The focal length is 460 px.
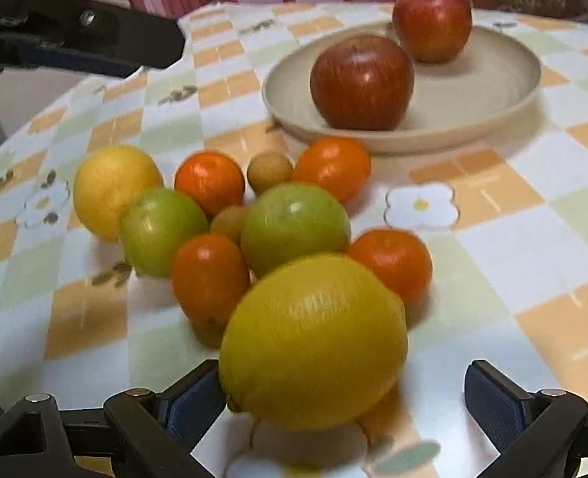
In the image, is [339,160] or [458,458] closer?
[458,458]

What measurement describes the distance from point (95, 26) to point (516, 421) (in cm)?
15.8

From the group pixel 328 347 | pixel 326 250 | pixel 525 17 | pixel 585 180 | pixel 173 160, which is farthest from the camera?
pixel 525 17

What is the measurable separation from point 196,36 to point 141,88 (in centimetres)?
14.1

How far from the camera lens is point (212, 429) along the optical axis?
0.170 m

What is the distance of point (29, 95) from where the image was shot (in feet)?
3.844

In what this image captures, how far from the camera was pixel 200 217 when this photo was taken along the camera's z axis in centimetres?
22.5

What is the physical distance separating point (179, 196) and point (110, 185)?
0.147 ft

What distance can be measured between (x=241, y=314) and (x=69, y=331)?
0.489 ft

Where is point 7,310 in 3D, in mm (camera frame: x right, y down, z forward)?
(-187, 43, 256)

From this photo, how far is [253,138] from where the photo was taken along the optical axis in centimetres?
32.1

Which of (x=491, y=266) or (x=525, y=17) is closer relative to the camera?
(x=491, y=266)

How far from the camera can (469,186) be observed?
233 millimetres

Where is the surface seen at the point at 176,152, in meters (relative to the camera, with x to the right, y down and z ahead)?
(-0.088, -0.064, 0.334)

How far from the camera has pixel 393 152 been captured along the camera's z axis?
0.267m

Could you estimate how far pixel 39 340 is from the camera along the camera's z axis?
0.753ft

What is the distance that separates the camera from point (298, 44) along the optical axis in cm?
44.1

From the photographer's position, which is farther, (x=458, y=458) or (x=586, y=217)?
(x=586, y=217)

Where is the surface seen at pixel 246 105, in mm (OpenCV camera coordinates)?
(-39, -106, 360)

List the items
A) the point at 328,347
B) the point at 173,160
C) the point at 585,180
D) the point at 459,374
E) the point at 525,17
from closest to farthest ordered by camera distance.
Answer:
the point at 328,347, the point at 459,374, the point at 585,180, the point at 173,160, the point at 525,17

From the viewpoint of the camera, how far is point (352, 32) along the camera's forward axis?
368 mm

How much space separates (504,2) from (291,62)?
884 mm

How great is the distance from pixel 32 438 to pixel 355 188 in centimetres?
19.0
